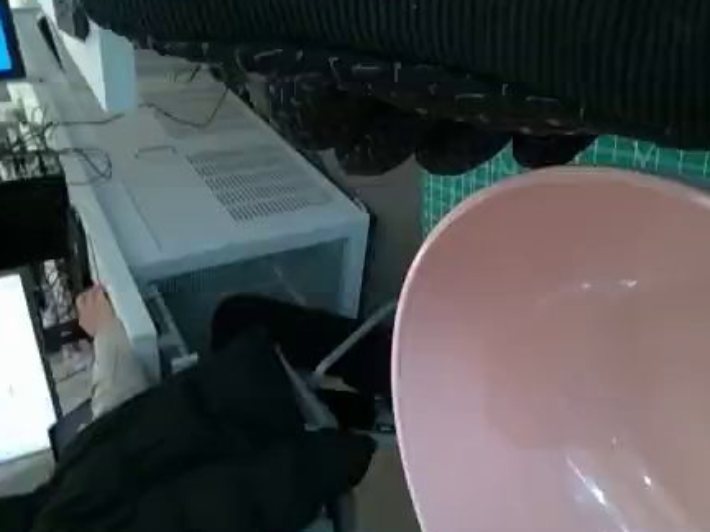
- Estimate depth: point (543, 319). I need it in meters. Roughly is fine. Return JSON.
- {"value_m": 0.15}
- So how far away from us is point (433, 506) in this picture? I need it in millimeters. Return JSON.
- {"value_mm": 178}
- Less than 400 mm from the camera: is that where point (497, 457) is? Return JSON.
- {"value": true}
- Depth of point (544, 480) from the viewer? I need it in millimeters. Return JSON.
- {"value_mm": 172}
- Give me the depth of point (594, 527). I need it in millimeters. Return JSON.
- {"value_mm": 168}
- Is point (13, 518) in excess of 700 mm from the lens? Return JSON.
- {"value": true}
